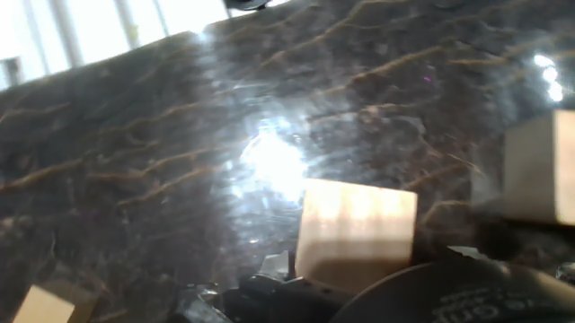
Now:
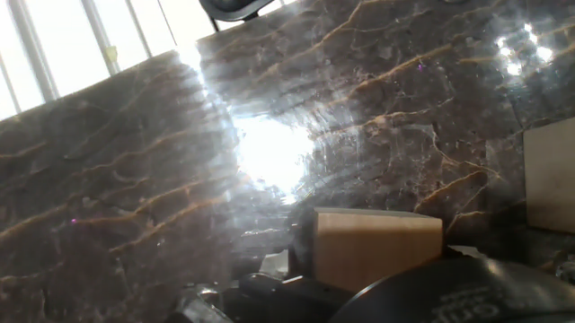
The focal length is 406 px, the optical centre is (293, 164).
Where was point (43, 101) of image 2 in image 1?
[69, 67]
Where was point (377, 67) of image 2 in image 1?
[373, 61]
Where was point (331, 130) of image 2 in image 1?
[327, 115]
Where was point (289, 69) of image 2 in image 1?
[293, 57]
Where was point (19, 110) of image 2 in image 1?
[48, 73]
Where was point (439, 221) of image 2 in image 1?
[414, 196]
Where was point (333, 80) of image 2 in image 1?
[333, 70]
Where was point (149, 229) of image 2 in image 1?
[155, 188]
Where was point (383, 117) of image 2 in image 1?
[375, 107]
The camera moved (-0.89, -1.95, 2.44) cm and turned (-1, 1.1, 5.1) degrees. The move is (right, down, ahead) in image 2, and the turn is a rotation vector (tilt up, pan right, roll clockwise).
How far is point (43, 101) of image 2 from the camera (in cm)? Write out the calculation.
Match in image 1: (69, 67)
Lens distortion: small
With the camera's turn undone = (69, 67) rotated by (1, -1.1, -5.1) degrees = (50, 79)
Parallax in y = 79 - 101 = -22 px
Pixels from centre = 79 - 164 = -85 px
Depth = (focal length * move down - pixels from centre * move ahead) / parallax = (406 * (-1.95) - (-85) * 2.44) / (-22) = (-791.7 - (-207.4)) / (-22) = -584.3 / (-22) = 26.6 cm
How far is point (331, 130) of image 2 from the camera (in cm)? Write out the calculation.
Match in image 1: (327, 115)
Lens distortion: small
With the camera's turn undone = (327, 115) rotated by (1, -1.1, -5.1) degrees = (314, 105)
Parallax in y = 105 - 130 = -25 px
Pixels from centre = 105 - 164 = -59 px
Depth = (focal length * move down - pixels from centre * move ahead) / parallax = (406 * (-1.95) - (-59) * 2.44) / (-25) = (-791.7 - (-143.96)) / (-25) = -647.74 / (-25) = 25.9 cm
